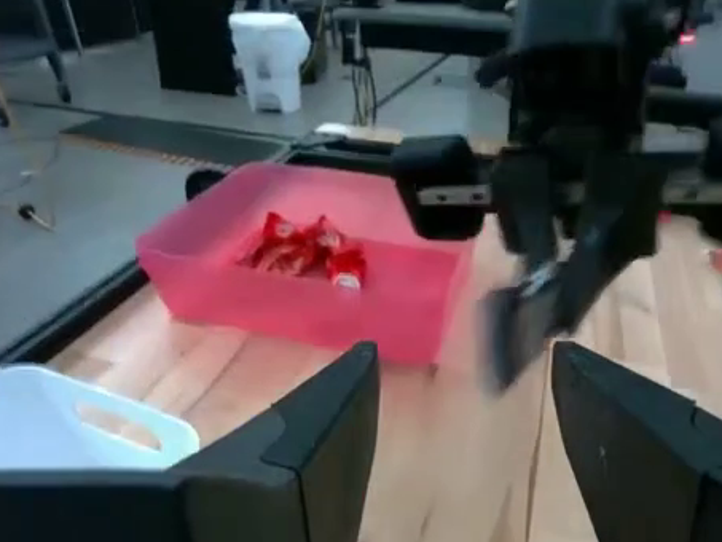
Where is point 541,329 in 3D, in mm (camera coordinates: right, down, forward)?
(63, 20, 175)

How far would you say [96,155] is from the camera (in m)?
3.158

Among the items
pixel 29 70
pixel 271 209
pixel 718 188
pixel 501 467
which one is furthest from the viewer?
pixel 29 70

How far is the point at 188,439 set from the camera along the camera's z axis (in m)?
0.240

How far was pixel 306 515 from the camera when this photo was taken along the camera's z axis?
6.2 cm

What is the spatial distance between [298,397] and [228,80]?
435.2cm

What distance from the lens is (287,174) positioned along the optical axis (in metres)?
0.543

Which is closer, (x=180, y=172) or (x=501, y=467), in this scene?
(x=501, y=467)

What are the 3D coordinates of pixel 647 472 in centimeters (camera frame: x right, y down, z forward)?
(3.9, 2.7, 6.5)

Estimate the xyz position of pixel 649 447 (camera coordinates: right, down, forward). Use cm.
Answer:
(3.9, 2.4, 6.5)

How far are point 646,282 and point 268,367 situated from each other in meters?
0.345

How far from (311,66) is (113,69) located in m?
1.972

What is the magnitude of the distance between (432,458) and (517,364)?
0.596 feet

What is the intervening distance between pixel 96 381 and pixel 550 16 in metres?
0.371

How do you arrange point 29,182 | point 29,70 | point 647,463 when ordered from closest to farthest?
point 647,463 < point 29,182 < point 29,70

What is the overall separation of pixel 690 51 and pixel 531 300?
112.4 centimetres

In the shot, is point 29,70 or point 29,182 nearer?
point 29,182

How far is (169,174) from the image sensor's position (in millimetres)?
2910

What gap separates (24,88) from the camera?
4.269 meters

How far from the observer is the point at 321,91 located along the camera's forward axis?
13.722 feet

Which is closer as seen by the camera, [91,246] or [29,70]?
[91,246]

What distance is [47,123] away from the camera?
366.2 cm

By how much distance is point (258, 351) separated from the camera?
407 mm
